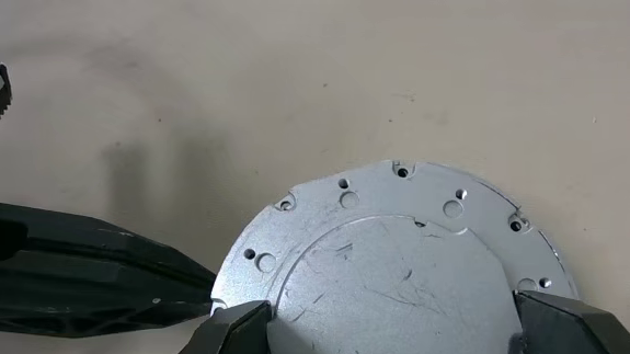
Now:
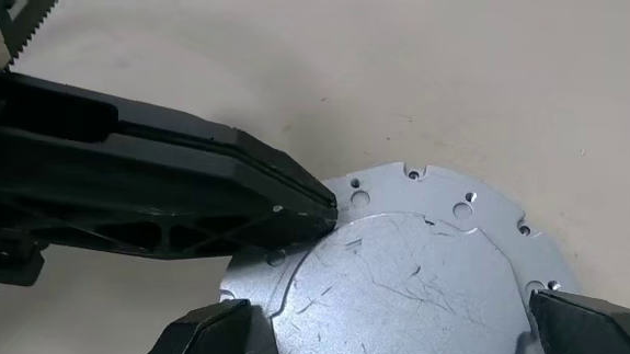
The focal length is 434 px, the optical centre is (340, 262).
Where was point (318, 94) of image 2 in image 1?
[273, 127]
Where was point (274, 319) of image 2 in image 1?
moved
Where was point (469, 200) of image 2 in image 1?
moved
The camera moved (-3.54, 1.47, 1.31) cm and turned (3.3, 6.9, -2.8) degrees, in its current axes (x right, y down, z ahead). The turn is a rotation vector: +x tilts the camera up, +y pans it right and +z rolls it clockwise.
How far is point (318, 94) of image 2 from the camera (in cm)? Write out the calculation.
Match in image 1: (273, 127)
Lens distortion: small
Corrected for the turn = (273, 127) rotated by (-3.3, -6.9, 2.8) degrees = (226, 147)
Disparity in x = 226 - 318 = -92 px
Pixels from centre = 226 - 340 = -114 px
Depth = (focal length · move right - pixels from centre · move ahead) / disparity = (434 · (-3.54) - (-114) · 1.31) / (-92) = (-1536.36 - (-149.34)) / (-92) = -1387.02 / (-92) = 15.1 cm
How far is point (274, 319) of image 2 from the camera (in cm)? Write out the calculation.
Match in image 1: it moved, so can't triangulate
Depth by eye ≈ 10.0 cm
